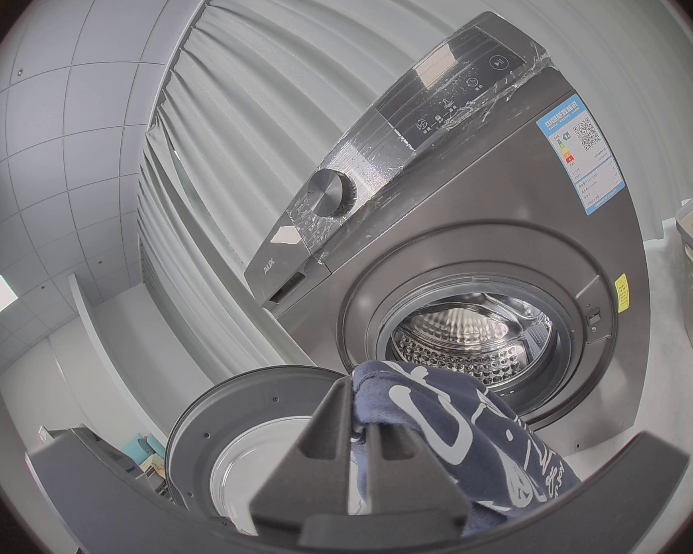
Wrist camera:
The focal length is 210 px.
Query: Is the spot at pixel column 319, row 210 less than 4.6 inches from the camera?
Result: No
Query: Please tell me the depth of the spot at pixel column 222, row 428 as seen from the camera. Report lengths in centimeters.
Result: 25.4 centimeters
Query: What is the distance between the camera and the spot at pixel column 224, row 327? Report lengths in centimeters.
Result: 162.1 centimeters
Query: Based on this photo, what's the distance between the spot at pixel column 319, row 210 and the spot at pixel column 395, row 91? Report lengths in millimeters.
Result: 167 millimeters
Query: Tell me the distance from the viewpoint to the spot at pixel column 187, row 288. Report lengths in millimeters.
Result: 1733 millimeters
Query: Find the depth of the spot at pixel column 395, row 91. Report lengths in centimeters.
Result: 17.2 centimeters
